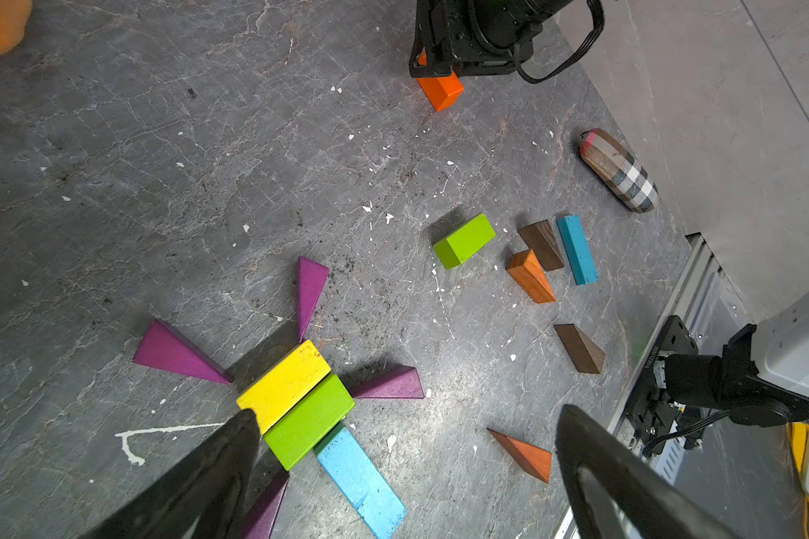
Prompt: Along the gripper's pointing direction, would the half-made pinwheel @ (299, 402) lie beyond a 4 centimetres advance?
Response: yes

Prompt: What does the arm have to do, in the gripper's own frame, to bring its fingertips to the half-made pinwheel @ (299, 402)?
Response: Shift 7.8 centimetres left, 9.9 centimetres down and 8.9 centimetres forward.

